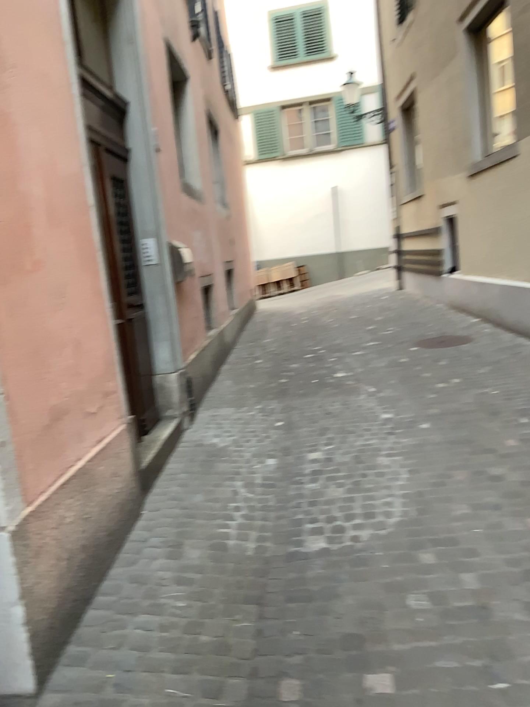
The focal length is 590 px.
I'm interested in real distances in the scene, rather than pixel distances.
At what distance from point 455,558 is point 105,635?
150 centimetres

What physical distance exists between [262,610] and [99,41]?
3.83m

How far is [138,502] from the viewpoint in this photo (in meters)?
3.27

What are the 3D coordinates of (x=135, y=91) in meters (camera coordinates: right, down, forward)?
(-0.91, -1.81, 4.11)

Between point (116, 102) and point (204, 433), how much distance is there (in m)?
2.40

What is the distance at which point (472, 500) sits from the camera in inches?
122

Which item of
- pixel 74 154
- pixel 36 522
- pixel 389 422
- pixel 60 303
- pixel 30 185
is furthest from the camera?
pixel 389 422

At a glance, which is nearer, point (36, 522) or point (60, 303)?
point (36, 522)

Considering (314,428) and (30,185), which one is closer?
(30,185)

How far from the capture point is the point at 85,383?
2629 mm

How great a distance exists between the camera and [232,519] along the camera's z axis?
316 centimetres

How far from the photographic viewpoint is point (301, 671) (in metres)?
2.07

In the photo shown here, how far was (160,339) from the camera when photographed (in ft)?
14.5

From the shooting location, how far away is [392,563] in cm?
262

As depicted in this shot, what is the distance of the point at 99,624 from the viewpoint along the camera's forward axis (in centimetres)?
233

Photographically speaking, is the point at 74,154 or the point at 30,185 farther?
the point at 74,154

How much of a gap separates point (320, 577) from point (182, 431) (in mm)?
2128

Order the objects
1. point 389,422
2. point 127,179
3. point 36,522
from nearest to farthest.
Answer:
point 36,522 → point 127,179 → point 389,422

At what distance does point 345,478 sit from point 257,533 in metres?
0.79

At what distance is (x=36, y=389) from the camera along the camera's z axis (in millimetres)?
2168

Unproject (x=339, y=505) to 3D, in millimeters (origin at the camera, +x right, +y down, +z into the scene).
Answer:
(401, 839, 3227)

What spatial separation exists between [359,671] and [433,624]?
0.36 meters

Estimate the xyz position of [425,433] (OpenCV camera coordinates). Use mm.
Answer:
(1106, 571, 4117)
